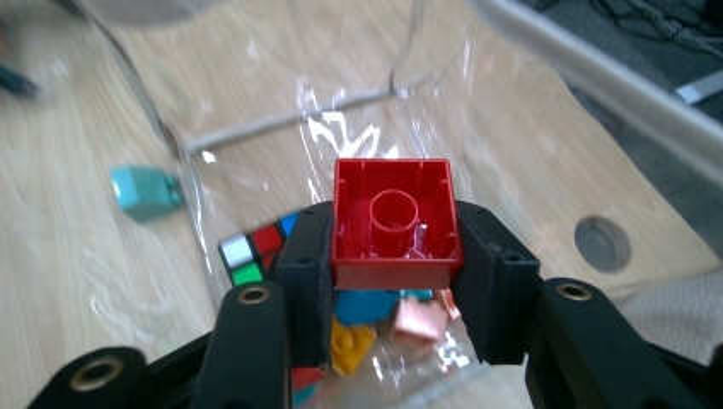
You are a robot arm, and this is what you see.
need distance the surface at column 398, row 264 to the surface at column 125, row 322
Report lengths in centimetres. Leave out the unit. 24.2
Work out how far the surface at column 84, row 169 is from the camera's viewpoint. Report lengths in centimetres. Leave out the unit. 28.6
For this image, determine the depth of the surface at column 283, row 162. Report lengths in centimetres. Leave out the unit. 30.6
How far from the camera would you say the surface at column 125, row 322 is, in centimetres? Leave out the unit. 24.5
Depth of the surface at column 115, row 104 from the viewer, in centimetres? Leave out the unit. 31.2
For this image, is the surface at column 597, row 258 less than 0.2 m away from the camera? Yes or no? No.
